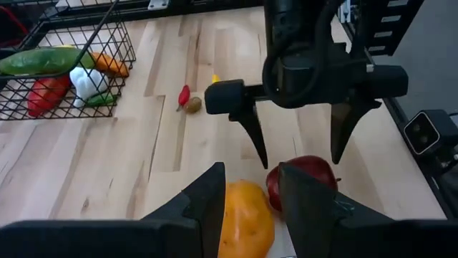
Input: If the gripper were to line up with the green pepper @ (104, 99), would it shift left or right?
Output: Left, as far as I can tell.
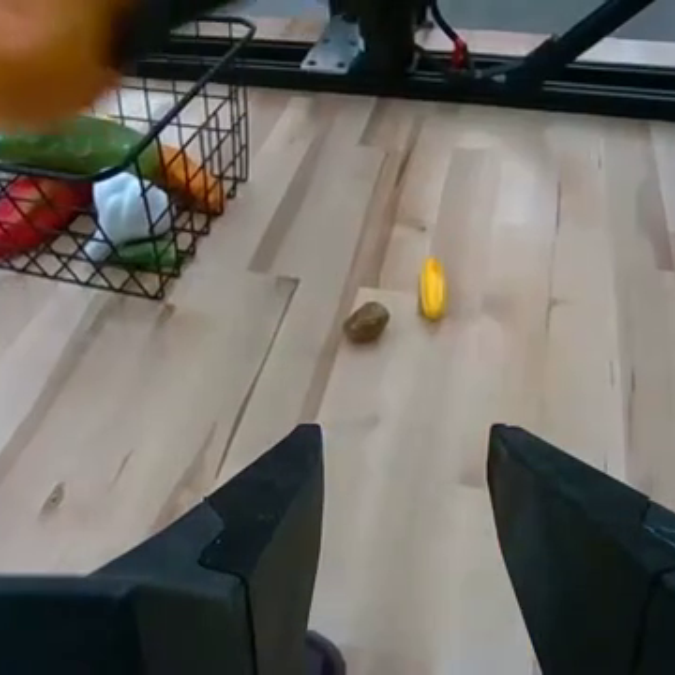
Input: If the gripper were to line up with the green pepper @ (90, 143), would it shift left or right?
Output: Left, as far as I can tell.
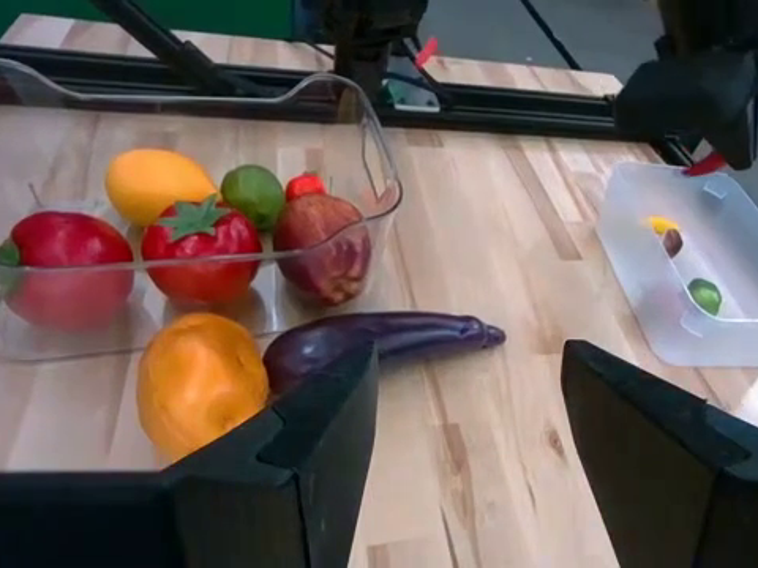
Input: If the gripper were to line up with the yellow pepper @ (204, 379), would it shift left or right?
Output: Left, as far as I can tell.
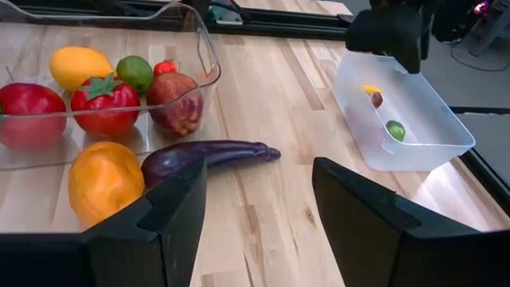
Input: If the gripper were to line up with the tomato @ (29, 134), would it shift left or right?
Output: Left, as far as I can tell.
